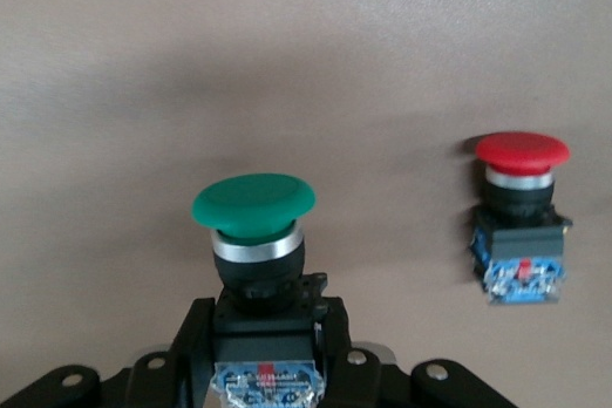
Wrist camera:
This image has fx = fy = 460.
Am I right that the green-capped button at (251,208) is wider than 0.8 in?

Yep.

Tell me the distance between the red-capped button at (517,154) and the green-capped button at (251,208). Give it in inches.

5.0

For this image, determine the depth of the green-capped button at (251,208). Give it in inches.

5.3

